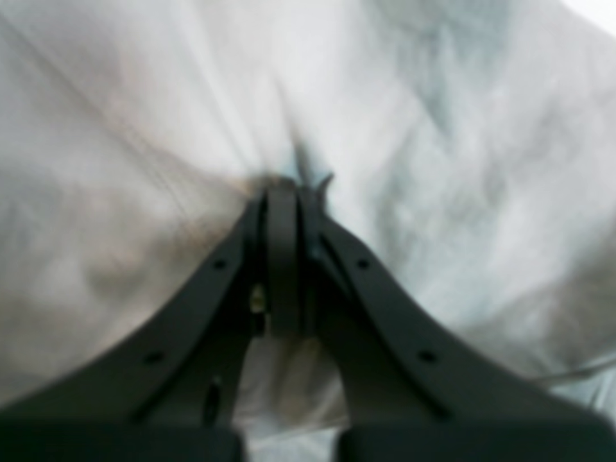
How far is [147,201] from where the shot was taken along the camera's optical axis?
0.122 metres

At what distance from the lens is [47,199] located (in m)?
0.121

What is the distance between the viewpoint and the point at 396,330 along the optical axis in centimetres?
6.5

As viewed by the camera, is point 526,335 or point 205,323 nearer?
point 205,323

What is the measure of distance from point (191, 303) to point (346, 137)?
0.073m

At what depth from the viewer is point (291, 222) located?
9.6 centimetres

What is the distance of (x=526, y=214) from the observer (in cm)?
11.5

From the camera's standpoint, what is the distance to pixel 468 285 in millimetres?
118

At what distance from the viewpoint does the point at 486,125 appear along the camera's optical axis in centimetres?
11.3

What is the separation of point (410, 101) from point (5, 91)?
0.141 metres

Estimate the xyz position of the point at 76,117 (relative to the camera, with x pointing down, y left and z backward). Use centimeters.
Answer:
(-4.0, 8.2, -12.0)

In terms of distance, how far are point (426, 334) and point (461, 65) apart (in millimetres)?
89

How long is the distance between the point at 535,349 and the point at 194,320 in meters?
0.115

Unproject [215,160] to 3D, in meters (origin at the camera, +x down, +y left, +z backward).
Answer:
(-0.024, 0.032, -0.119)

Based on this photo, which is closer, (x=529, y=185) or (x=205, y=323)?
(x=205, y=323)

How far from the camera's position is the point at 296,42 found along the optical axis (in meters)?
0.113

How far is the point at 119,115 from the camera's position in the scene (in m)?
0.120

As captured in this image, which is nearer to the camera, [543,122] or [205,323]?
[205,323]

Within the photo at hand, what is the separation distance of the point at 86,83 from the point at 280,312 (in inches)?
4.10

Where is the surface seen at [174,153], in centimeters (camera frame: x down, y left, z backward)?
(-2.7, 4.6, -12.0)

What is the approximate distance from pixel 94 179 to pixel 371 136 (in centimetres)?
9.7
